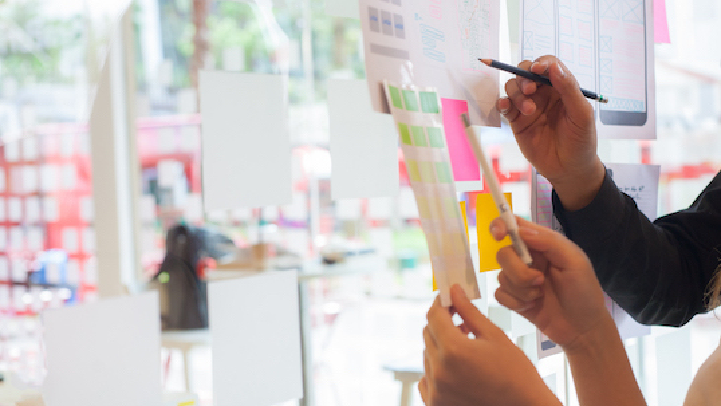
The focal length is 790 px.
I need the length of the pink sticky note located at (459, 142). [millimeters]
My estimate is 82 millimeters.
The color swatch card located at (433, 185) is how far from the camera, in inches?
Estimated at 24.5 inches.
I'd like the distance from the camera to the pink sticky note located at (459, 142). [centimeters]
About 77.9 centimeters.
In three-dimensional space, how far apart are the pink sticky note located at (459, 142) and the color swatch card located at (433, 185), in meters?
My estimate is 0.167 meters.
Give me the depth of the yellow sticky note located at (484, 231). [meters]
0.789 meters or so.
